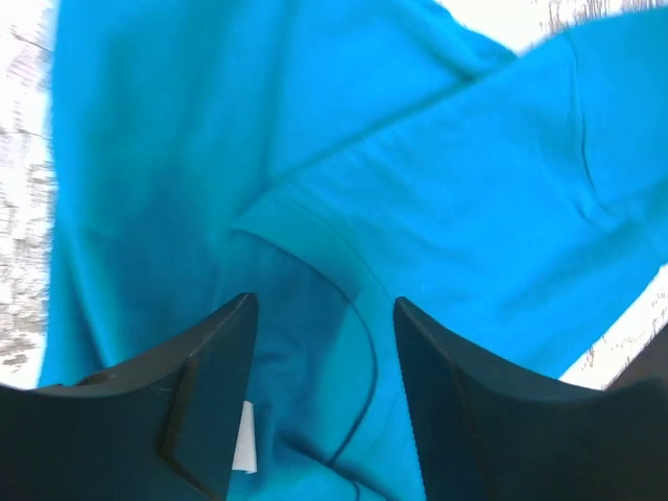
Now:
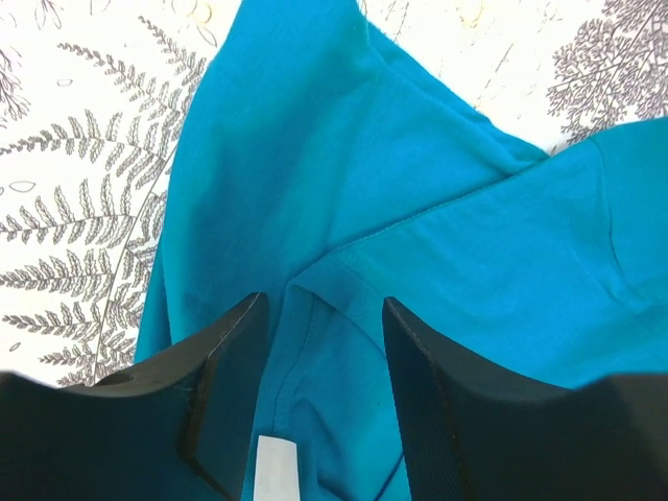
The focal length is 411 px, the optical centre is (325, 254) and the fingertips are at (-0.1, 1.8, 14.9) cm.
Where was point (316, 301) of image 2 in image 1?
[261, 242]
